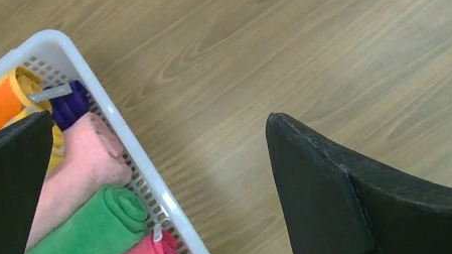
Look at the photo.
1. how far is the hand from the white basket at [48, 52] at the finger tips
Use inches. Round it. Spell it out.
fourteen inches
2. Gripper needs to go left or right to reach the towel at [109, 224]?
left
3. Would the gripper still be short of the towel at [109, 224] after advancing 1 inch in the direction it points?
yes
